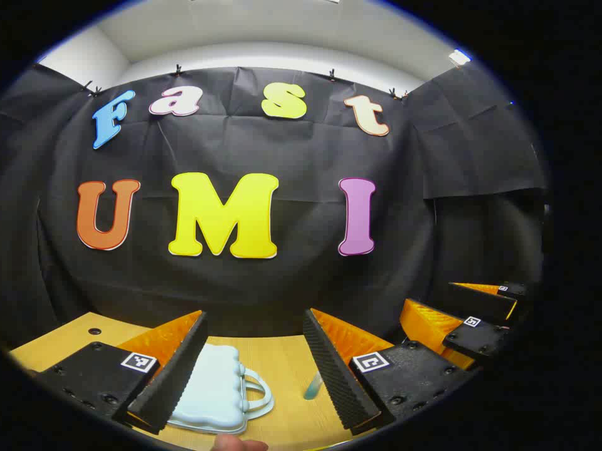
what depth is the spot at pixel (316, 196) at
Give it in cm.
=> about 58.9 centimeters
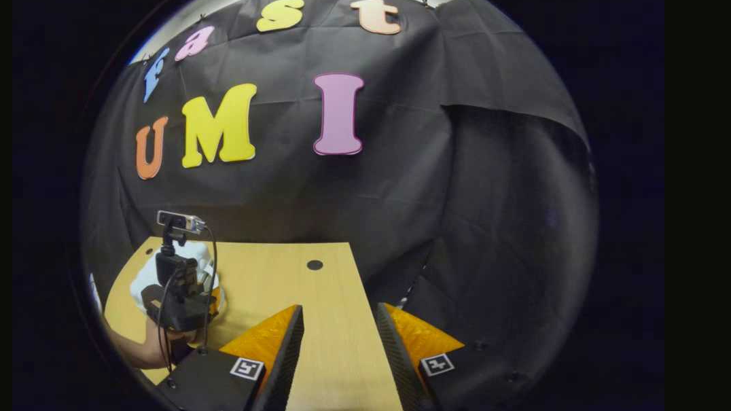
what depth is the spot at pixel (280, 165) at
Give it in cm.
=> about 75.4 centimeters
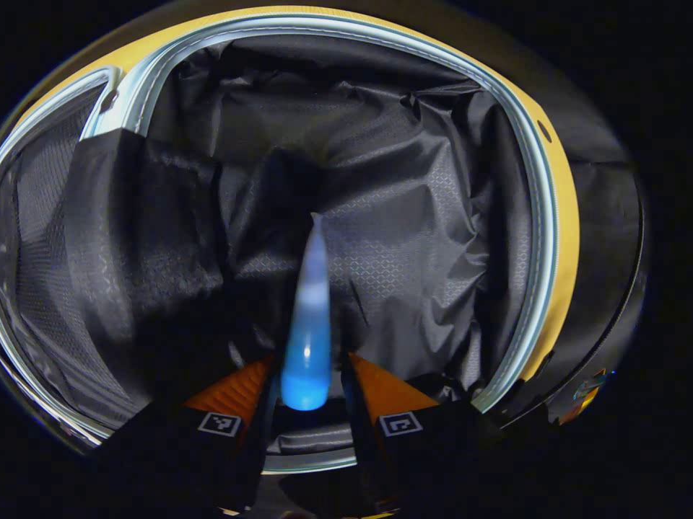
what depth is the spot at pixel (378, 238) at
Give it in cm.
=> about 14.7 centimeters
